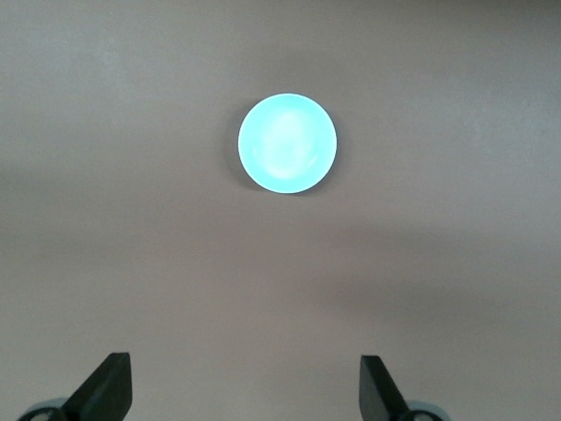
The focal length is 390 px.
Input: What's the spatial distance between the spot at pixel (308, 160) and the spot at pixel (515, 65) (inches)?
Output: 11.6 inches
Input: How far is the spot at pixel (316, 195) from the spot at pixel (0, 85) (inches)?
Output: 17.1 inches
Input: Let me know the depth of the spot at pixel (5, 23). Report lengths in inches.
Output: 19.0 inches
